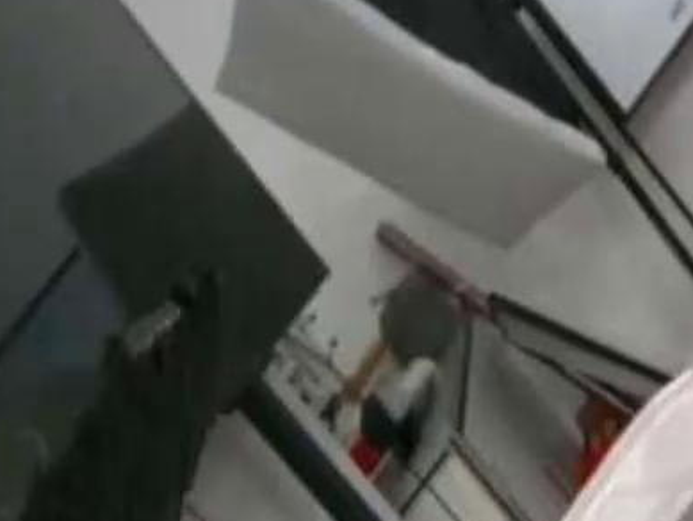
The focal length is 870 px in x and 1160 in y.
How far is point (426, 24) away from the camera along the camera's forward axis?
1670mm

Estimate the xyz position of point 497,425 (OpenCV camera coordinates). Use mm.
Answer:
(432, 354, 2434)

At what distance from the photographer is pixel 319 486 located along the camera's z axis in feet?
4.623

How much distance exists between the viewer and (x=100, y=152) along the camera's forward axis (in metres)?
1.165

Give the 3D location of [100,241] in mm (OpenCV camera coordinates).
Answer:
(-263, -14, 1029)

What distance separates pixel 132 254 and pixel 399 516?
3.212ft

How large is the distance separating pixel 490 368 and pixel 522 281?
36.6 cm

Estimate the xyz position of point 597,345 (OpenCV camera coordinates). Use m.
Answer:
(0.826, 0.209, 2.764)

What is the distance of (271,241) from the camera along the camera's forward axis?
57.98 inches

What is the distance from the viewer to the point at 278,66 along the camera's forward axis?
68.58 inches

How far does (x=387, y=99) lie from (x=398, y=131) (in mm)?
107

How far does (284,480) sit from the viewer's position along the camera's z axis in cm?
150.1

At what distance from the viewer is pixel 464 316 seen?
2.740 metres

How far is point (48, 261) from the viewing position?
0.919 metres

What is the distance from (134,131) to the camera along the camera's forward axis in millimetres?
1293
